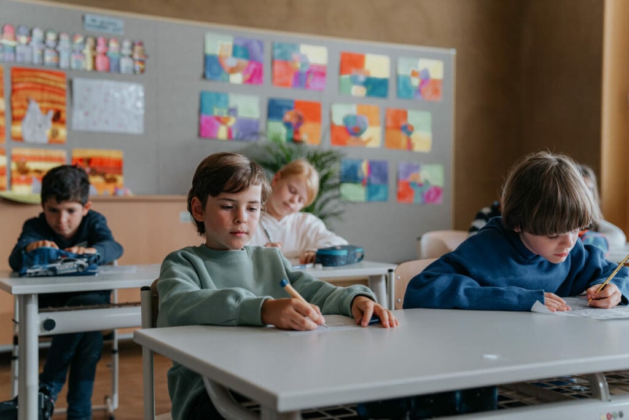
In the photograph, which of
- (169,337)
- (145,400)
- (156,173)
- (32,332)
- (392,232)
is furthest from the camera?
(392,232)

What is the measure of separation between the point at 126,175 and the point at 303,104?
1.31 metres

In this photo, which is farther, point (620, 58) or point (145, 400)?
point (620, 58)

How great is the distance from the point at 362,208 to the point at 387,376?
4.29 m

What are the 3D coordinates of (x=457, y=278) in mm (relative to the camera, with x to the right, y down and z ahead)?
(315, 151, 1547)

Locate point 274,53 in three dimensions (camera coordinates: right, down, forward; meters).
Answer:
(-0.27, -1.06, 4.76)

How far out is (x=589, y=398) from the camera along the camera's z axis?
1068 mm

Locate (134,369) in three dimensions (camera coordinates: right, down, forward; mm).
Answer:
(-928, 822, 3645)

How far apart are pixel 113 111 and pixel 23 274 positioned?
2165 mm

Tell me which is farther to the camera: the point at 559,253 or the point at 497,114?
the point at 497,114

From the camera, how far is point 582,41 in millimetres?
4977

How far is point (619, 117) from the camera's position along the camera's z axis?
482cm

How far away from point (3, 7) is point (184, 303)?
3.37m

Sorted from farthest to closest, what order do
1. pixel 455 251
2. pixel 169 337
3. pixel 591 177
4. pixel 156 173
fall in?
pixel 156 173, pixel 591 177, pixel 455 251, pixel 169 337

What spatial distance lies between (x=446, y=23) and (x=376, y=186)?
1.39 meters

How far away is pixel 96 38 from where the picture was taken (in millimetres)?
4211

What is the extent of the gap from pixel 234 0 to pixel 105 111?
3.78 ft

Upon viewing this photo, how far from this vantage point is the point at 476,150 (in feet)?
18.2

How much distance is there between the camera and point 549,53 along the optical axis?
5305 millimetres

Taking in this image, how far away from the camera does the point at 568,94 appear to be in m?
5.11

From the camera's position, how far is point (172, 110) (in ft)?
14.6

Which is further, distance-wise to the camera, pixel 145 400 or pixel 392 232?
pixel 392 232

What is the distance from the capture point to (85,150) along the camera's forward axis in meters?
4.20
